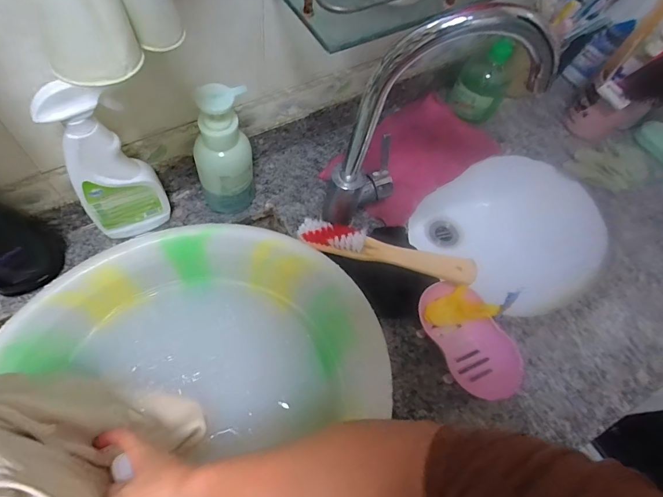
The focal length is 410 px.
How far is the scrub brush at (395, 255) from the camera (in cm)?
54.0
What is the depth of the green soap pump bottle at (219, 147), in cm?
53.3
